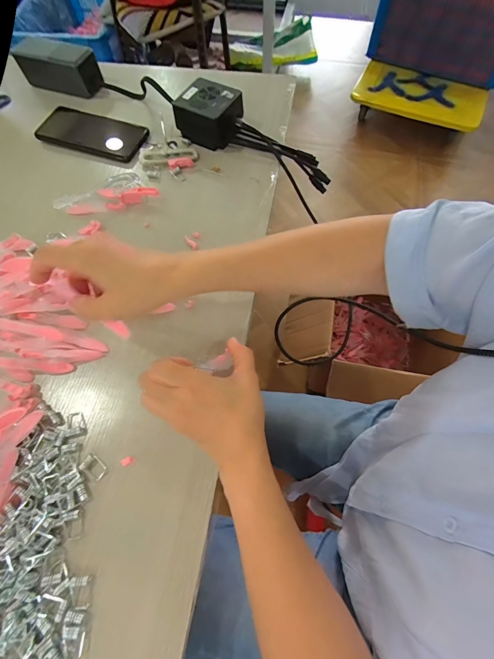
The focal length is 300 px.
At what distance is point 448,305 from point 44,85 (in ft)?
2.350

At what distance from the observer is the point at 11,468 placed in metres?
0.275

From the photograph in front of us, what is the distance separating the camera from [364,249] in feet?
0.854

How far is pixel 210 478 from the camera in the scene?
0.279 m

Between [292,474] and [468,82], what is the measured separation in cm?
193.1

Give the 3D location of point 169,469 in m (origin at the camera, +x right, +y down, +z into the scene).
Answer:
(-0.072, 0.130, 0.283)

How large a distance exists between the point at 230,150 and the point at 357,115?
4.963 feet

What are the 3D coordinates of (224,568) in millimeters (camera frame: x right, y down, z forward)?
(-23, 238, 303)

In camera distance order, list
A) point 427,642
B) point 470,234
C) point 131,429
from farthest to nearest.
point 131,429, point 470,234, point 427,642

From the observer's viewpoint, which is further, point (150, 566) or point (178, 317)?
point (178, 317)

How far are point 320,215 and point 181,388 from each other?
48.08 inches

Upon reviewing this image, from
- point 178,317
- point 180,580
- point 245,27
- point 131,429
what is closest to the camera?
point 180,580

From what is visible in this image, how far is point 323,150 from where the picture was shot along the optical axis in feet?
5.109

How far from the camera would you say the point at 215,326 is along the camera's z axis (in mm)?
342

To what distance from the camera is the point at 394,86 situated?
1.473m

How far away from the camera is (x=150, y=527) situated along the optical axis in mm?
267

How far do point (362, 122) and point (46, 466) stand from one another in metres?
1.920

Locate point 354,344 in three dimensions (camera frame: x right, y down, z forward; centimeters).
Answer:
(36.1, 5.0, 102.2)

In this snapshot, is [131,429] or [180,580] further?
[131,429]

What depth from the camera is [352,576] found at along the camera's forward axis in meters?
0.287

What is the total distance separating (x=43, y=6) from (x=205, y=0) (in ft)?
2.873

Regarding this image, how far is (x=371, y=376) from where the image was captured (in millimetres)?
679

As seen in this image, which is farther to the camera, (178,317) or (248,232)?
(248,232)
